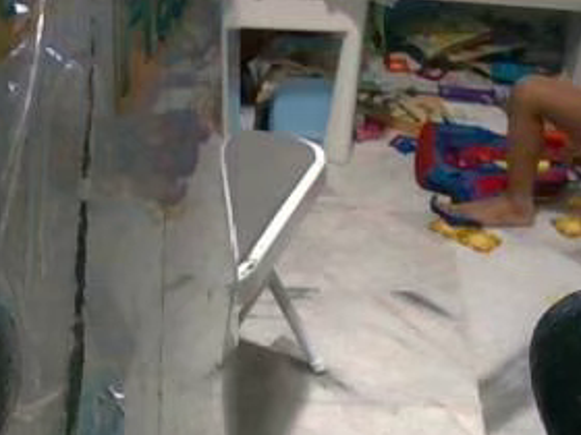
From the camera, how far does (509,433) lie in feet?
4.164

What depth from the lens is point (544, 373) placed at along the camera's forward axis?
0.320 ft

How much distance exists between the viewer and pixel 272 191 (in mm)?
1018

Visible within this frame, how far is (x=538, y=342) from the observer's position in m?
0.104
